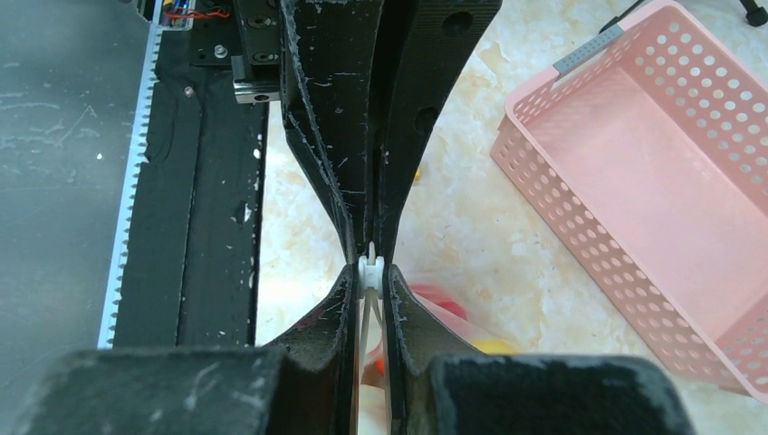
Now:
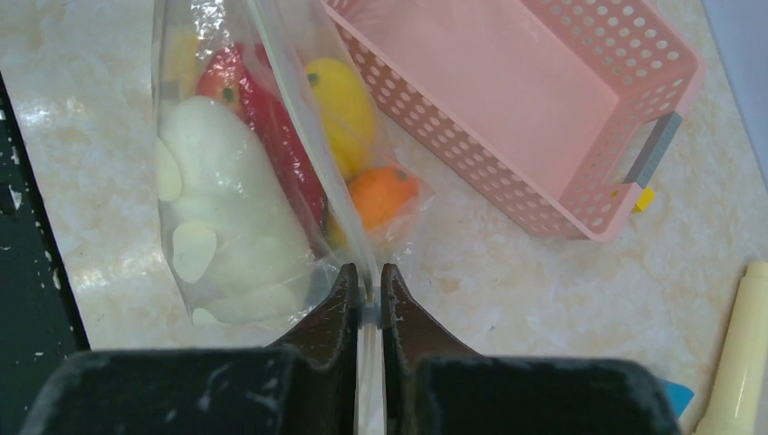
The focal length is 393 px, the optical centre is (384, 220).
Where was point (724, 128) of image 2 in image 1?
out of view
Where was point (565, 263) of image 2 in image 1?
[710, 418]
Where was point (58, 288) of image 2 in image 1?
[250, 287]
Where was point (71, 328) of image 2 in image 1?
[248, 321]
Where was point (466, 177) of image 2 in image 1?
[610, 294]
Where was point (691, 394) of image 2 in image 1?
out of view
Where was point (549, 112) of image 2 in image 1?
[711, 252]
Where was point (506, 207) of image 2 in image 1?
[648, 334]
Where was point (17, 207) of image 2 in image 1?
[245, 220]
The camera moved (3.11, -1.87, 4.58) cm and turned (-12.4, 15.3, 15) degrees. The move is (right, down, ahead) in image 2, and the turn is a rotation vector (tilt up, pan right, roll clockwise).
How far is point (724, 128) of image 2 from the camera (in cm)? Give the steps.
In image 1: out of view, so can't triangulate
Estimated depth ≈ 46.0 cm
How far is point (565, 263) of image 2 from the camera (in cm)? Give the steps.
In image 1: (710, 418)
Lens distortion: small
Without the rotation = (710, 418) rotated by (12.4, -15.3, -15) degrees = (571, 241)
Disparity in y = 241 - 263 = -22 px
Pixels from centre = 241 - 220 = 21 px
Depth = (focal length × move down - pixels from centre × move ahead) / disparity = (393 × (-1.87) - 21 × 4.58) / (-22) = (-734.91 - 96.18) / (-22) = -831.09 / (-22) = 37.8 cm
